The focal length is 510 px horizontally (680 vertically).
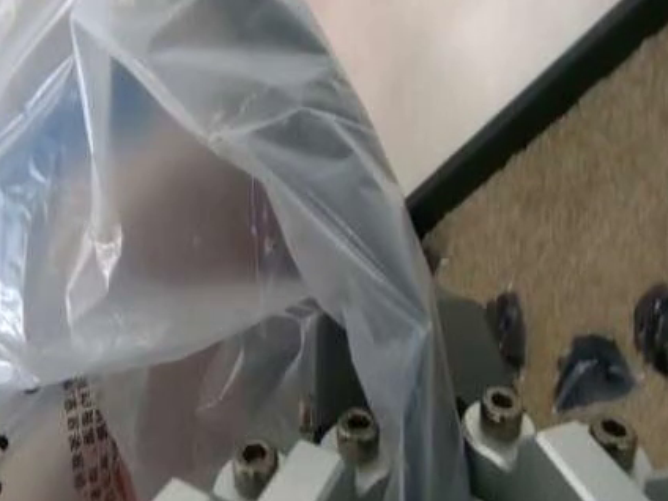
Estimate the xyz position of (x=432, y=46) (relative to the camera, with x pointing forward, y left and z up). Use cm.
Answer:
(41.9, -7.9, 12.3)

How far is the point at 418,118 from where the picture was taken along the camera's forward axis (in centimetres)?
46.2

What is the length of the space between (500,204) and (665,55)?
0.541ft

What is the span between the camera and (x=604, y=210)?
0.448 metres

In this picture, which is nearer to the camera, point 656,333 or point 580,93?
point 656,333

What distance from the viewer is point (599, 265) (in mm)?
439

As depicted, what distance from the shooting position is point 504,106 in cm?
47.8

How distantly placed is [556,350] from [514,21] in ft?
0.690

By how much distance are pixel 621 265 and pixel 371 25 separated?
25.4cm

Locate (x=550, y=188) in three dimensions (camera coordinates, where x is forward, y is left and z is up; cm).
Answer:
(48.4, -20.4, 4.3)

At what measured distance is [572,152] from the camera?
0.478 m

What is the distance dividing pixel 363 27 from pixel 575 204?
0.230 meters

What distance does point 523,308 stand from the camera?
1.542 ft

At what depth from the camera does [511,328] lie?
0.472m

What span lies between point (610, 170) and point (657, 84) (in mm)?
66

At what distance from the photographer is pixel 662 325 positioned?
0.396 meters

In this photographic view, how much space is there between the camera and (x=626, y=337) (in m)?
0.410

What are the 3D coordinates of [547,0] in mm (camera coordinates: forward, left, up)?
(416, -170, 149)

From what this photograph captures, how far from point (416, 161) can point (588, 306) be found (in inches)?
7.12
